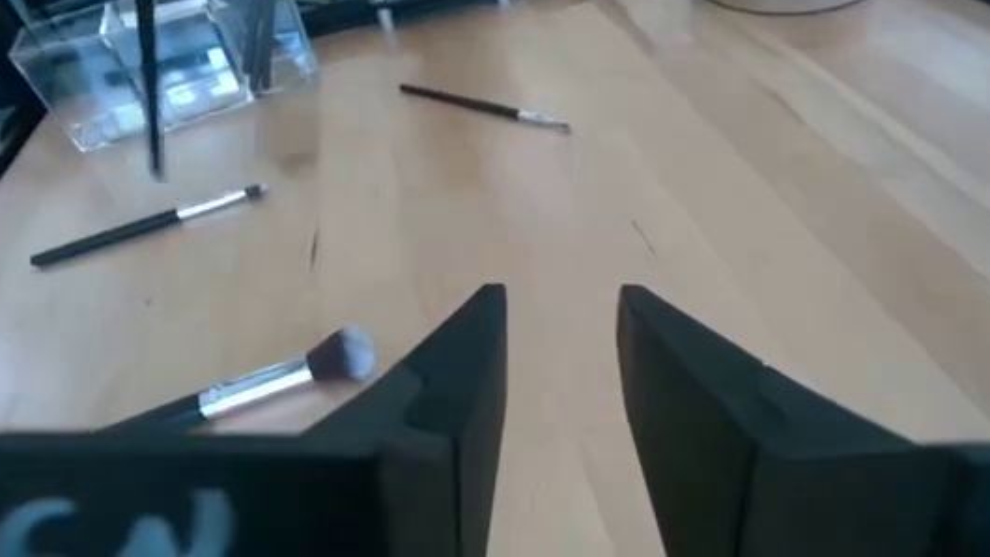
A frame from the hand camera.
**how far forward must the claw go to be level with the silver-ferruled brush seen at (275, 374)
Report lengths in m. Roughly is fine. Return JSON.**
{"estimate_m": 0.12}

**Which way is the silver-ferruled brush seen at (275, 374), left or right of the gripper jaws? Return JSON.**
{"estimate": "left"}

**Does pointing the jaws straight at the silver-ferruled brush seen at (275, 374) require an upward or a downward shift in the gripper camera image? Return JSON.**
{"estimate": "down"}

